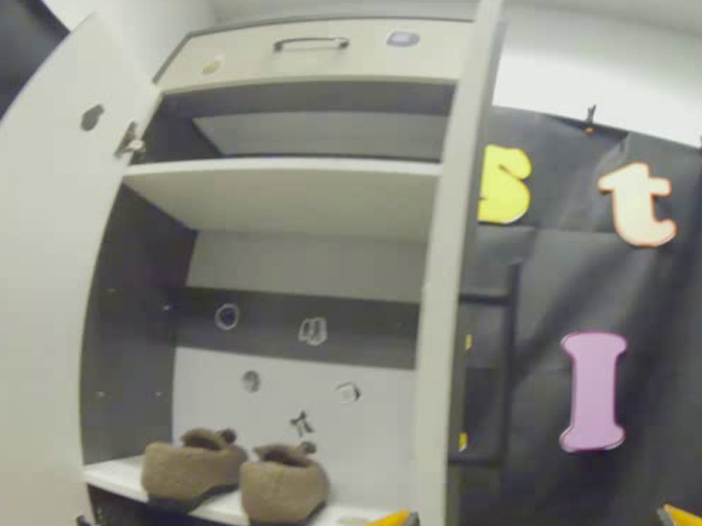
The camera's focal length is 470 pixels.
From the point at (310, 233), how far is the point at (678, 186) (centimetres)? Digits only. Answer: 95.4
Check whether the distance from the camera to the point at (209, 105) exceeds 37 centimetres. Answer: yes
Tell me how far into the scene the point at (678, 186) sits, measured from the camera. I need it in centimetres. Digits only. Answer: 98.7
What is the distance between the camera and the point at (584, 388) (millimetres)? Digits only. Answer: 857
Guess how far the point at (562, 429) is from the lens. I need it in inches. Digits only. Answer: 33.2
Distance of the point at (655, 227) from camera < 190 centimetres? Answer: yes
